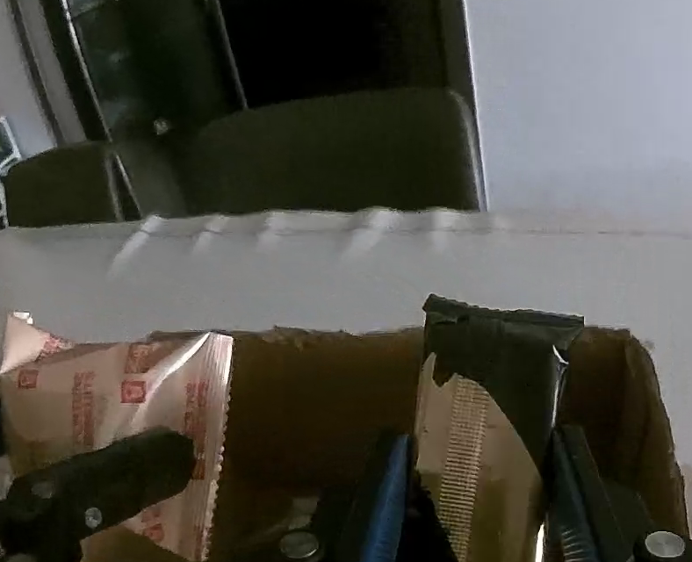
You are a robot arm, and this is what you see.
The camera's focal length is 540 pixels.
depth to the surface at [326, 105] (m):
0.609
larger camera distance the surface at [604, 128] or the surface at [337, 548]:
surface at [604, 128]
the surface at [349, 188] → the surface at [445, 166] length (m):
0.114
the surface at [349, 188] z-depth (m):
0.616
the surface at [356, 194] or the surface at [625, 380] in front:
surface at [625, 380]
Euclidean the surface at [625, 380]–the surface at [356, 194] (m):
0.457
